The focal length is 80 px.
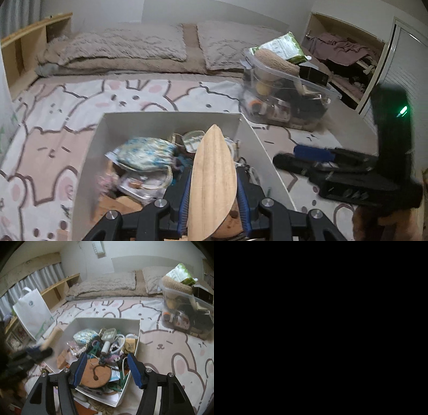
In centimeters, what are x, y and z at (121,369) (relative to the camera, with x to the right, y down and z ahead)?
(4.0, 10.9, 22.4)

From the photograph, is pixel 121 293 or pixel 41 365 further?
pixel 121 293

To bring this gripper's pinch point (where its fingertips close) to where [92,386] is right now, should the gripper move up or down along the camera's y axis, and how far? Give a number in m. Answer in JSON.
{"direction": "down", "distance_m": 0.097}

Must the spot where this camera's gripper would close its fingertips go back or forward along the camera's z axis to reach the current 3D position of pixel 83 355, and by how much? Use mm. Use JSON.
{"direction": "back", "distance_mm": 20}

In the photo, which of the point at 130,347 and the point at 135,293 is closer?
the point at 130,347

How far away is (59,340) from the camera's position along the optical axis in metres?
0.32

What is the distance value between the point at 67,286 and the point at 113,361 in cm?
114.1

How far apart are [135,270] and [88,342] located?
1.03m

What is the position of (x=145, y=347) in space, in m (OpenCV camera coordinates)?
(0.156, 0.057, 0.311)

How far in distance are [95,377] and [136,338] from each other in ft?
0.66

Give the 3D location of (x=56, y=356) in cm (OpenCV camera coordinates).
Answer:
(-22.7, 10.2, 29.9)

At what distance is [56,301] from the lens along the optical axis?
3.382 feet

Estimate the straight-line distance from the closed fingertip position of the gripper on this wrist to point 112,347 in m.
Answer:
0.13

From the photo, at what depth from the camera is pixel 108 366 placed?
0.22m

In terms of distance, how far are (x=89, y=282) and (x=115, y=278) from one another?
0.28 metres

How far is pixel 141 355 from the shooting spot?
0.29 metres

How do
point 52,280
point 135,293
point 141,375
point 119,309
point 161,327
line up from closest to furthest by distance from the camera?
1. point 141,375
2. point 161,327
3. point 119,309
4. point 135,293
5. point 52,280

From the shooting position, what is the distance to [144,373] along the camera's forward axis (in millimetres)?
75

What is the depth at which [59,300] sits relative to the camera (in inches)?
42.08

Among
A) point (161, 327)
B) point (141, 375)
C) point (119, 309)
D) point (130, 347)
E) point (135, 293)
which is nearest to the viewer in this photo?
point (141, 375)

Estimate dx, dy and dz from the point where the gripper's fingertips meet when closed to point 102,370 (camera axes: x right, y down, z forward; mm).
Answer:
(-17, 67, 81)

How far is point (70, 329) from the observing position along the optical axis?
1.204 feet

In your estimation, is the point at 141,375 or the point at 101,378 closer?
the point at 141,375

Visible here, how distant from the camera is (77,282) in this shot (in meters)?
1.14

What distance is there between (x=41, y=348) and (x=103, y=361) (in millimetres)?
158

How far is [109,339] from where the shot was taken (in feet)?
0.92

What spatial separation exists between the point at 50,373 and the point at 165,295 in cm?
68.2
